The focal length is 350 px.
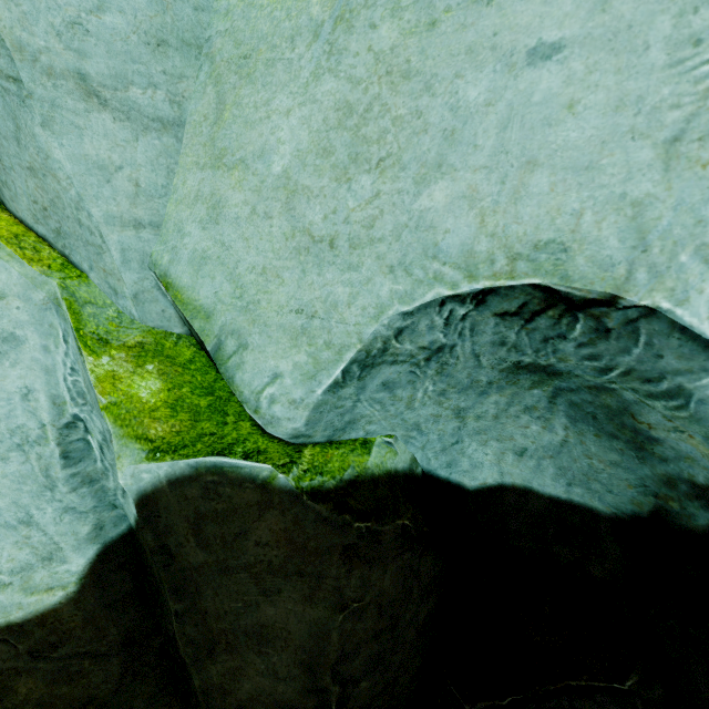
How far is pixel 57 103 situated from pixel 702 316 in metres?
1.91

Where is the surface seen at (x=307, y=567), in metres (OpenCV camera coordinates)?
(-0.16, 0.74, 1.23)

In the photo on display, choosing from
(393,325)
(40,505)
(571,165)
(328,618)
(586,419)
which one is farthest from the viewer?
(40,505)

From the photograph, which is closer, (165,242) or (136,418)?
(136,418)

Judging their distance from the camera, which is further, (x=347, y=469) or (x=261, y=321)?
(x=347, y=469)

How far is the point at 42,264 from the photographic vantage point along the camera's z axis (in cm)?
135

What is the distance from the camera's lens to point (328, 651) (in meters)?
1.29

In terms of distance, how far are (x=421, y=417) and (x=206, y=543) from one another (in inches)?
34.8

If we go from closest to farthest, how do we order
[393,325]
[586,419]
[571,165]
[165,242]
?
[571,165], [393,325], [586,419], [165,242]

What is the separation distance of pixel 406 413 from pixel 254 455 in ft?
1.88

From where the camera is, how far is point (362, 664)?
138cm

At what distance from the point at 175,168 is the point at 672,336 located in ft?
5.33

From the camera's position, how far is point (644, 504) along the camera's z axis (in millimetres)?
1169

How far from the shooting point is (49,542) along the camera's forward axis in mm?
1557

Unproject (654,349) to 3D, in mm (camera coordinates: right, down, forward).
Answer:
(736, -12, 870)

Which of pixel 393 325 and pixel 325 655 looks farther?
pixel 325 655

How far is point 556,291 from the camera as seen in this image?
0.90m

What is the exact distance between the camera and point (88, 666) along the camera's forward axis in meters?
1.68

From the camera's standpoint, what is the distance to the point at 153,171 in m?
1.29

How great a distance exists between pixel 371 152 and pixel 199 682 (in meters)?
1.98

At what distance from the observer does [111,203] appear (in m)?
1.27

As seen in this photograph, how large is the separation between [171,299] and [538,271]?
123cm

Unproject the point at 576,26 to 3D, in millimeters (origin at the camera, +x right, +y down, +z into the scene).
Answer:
(505, -746, 806)
